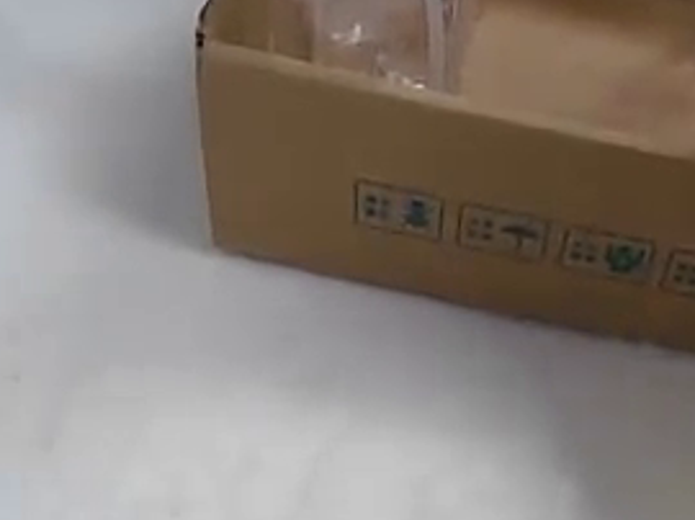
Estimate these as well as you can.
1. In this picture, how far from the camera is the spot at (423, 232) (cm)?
About 28.4 centimeters.
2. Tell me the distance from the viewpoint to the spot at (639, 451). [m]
Its depth is about 0.253 meters.
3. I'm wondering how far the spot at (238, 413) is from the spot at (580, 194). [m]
Approximately 0.092 meters.
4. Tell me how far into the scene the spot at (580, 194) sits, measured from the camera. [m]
Close to 0.266 meters.
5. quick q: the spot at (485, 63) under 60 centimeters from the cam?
yes
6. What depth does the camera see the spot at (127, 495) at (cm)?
That's 25.1 centimeters.
